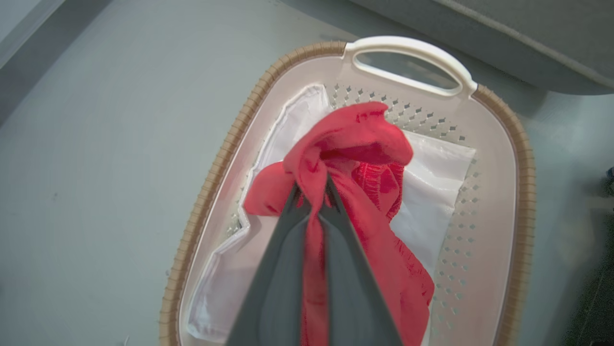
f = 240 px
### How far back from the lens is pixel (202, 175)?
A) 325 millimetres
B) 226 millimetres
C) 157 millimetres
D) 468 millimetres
A

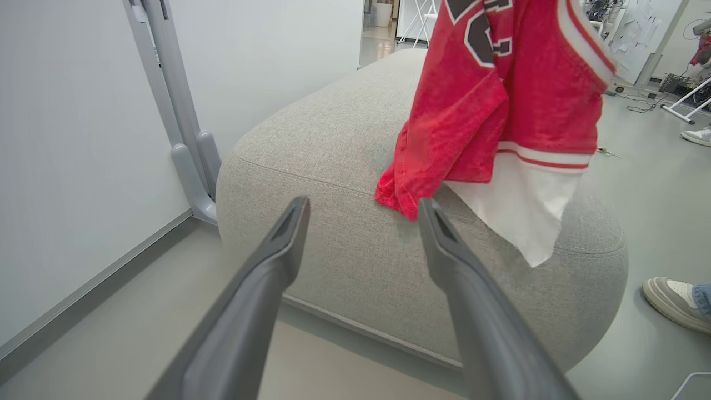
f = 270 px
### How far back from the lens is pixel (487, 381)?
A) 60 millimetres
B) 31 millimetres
A

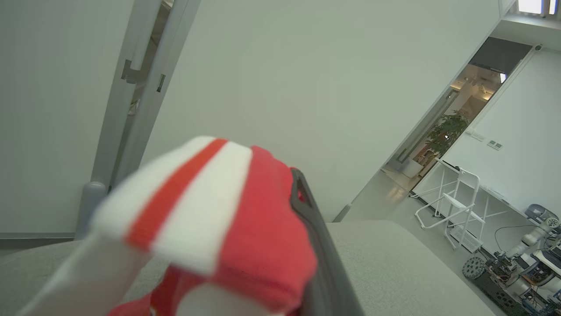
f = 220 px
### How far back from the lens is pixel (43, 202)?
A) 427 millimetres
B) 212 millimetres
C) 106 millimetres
A

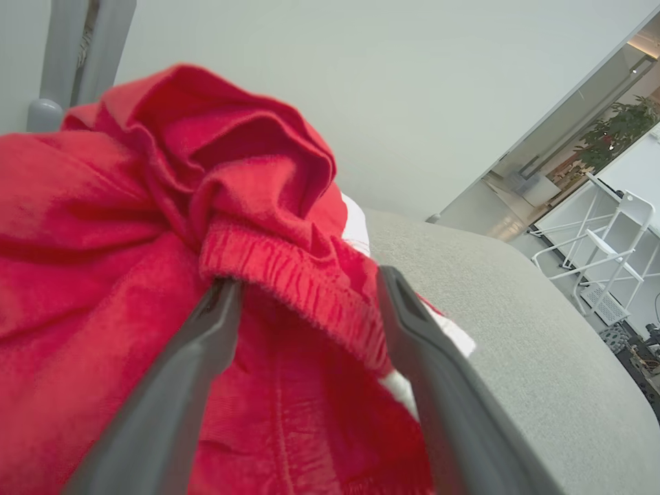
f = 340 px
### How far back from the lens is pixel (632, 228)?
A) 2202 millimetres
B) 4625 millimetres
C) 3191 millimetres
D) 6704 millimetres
A

